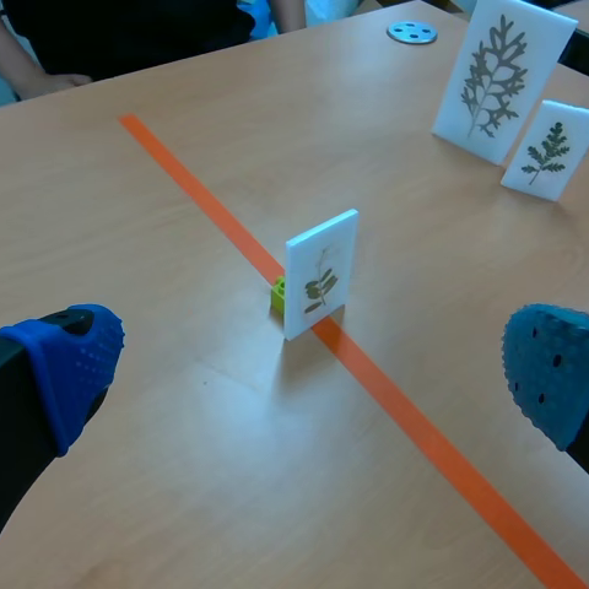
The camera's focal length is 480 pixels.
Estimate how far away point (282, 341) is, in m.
0.367
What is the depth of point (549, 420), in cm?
9.4
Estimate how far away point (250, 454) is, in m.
0.311
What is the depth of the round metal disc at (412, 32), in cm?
76.0
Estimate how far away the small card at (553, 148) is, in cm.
44.6
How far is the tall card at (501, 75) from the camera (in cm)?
48.5
